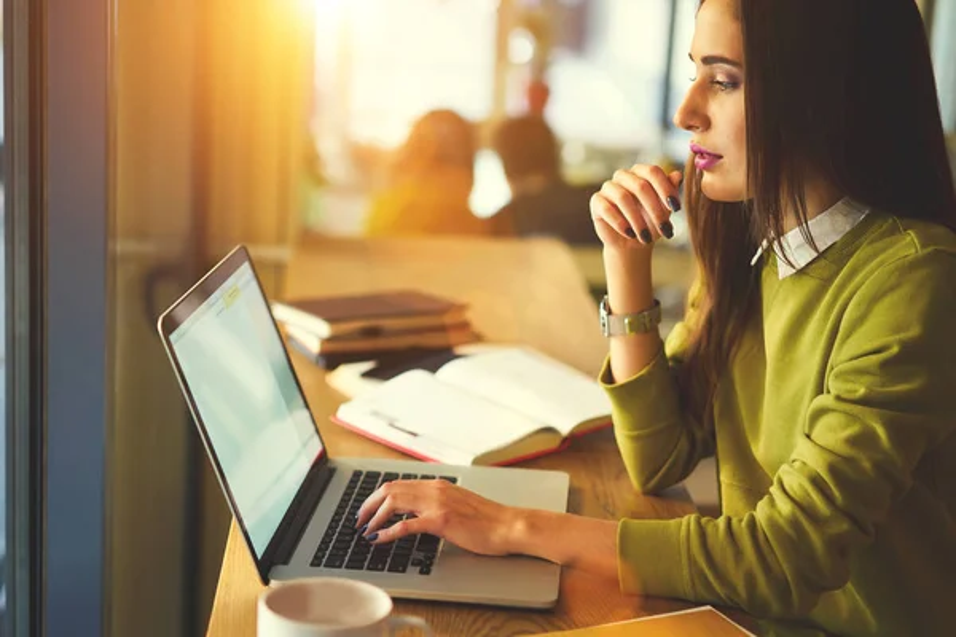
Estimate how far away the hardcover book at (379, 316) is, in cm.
187.1
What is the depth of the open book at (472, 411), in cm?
148.0
